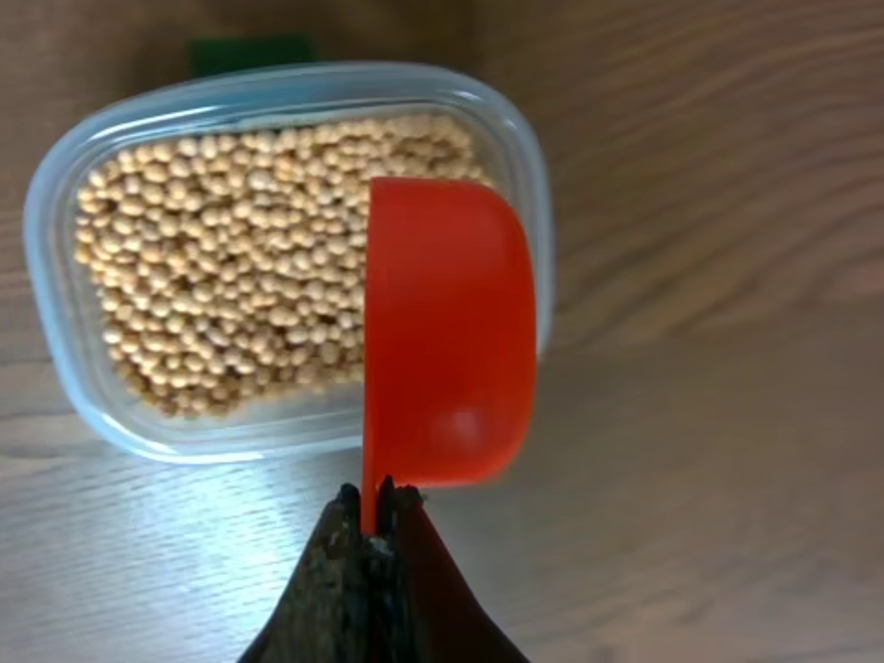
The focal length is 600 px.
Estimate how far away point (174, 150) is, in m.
0.186
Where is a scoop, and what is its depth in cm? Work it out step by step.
Pixel: (448, 275)
Edges: (447, 485), (453, 181)
Span in the image = √((453 - 447)² + (485 - 181)²) = 304 px
True span ≈ 5.4 cm
Depth = focal length × true span / span in the image = 600 × 5.4 / 304 = 10.7 cm
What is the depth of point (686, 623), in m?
0.342
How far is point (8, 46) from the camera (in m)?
0.221
